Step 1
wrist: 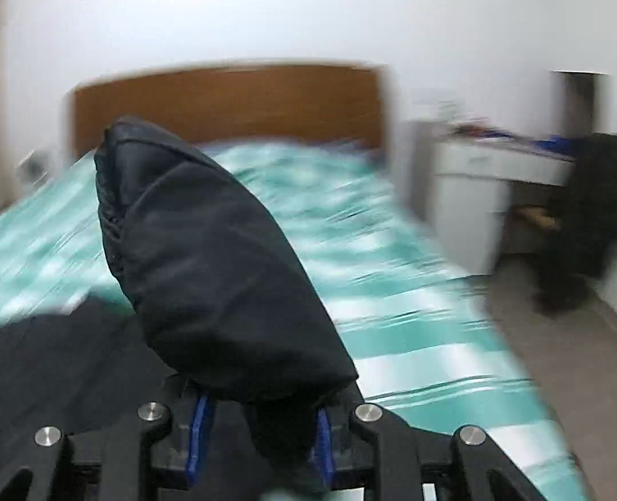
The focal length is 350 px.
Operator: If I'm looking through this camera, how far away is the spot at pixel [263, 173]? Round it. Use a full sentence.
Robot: The distance from the camera to the spot at pixel [263, 173] is 5 feet.
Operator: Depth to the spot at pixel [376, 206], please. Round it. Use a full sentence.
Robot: The camera sees the spot at pixel [376, 206] at a depth of 4 feet.
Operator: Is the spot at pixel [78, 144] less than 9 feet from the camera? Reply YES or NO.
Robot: YES
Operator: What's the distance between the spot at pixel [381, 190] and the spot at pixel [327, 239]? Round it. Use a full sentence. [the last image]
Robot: The distance of the spot at pixel [381, 190] from the spot at pixel [327, 239] is about 2 feet.
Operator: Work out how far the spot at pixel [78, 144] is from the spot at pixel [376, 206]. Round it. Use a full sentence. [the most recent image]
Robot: The straight-line distance between the spot at pixel [78, 144] and the spot at pixel [376, 206] is 6 feet.
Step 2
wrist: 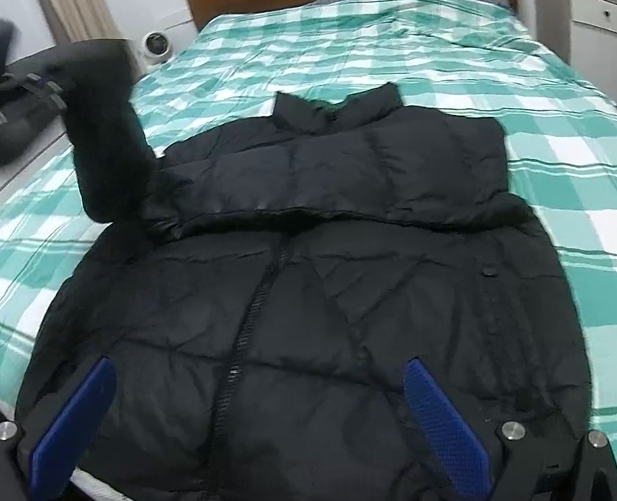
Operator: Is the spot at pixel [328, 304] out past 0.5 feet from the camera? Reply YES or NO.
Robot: YES
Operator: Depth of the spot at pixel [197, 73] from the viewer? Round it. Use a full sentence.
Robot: Measured from the camera, the spot at pixel [197, 73] is 4 feet away.
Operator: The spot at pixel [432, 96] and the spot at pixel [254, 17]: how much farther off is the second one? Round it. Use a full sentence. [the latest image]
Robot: The difference in camera distance, the spot at pixel [254, 17] minus the spot at pixel [432, 96], is 3 feet.
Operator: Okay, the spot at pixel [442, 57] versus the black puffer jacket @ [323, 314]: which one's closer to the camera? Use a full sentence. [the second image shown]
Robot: Out of the spot at pixel [442, 57] and the black puffer jacket @ [323, 314], closest to the camera is the black puffer jacket @ [323, 314].
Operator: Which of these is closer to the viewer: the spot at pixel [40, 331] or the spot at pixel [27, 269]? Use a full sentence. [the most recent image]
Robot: Depth-wise, of the spot at pixel [40, 331] and the spot at pixel [27, 269], the nearer is the spot at pixel [40, 331].
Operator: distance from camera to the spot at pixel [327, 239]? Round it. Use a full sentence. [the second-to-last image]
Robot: The distance from the camera to the spot at pixel [327, 239] is 3 feet.
